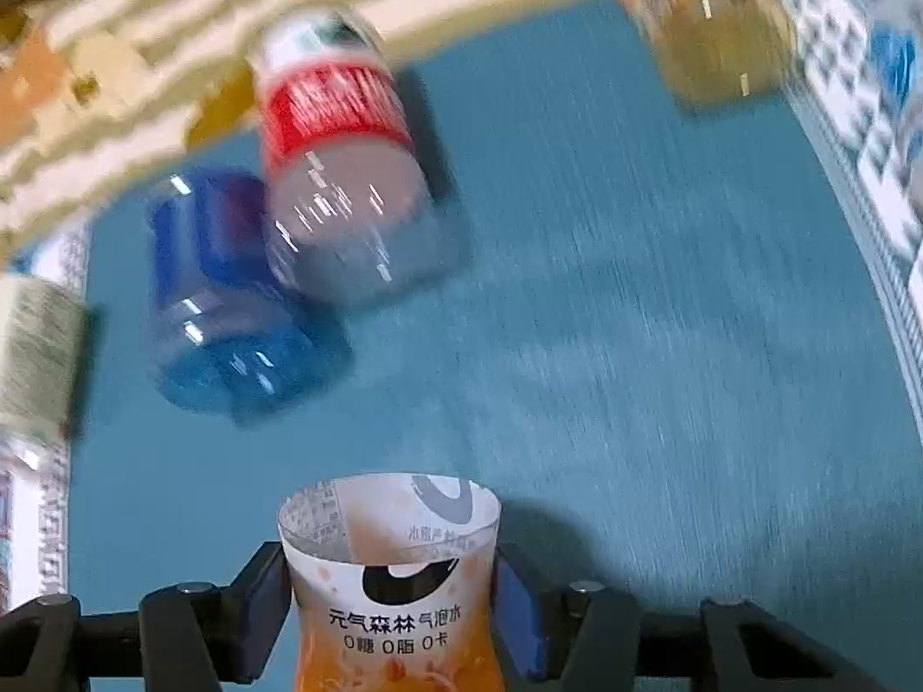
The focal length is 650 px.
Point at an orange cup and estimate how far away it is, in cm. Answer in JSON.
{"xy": [395, 610], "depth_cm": 11.7}
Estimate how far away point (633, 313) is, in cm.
21.2
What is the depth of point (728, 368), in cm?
19.2
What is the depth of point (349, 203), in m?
0.218
